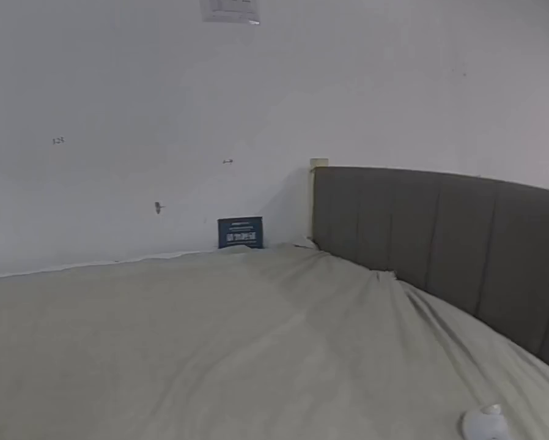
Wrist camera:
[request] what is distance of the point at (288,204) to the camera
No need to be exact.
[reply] 1.42 m
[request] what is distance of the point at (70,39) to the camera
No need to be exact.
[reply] 1.04 m
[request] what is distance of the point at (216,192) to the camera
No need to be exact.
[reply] 1.31 m
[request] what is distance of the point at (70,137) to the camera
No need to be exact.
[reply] 1.08 m
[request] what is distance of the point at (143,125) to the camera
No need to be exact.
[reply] 1.18 m
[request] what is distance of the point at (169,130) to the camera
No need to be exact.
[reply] 1.21 m
